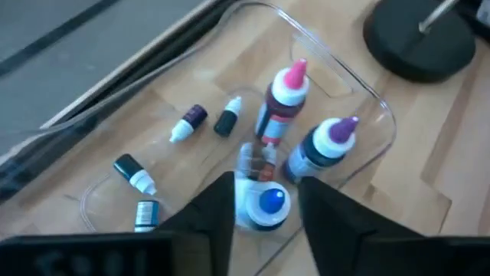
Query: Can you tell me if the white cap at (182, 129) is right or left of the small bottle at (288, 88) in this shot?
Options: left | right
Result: left
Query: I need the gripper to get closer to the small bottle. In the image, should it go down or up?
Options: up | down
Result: up
